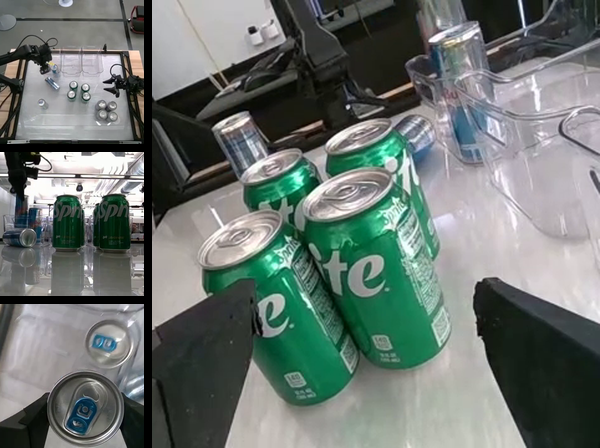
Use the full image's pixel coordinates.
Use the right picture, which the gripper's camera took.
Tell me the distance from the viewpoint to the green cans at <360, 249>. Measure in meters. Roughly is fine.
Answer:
Around 0.21 metres
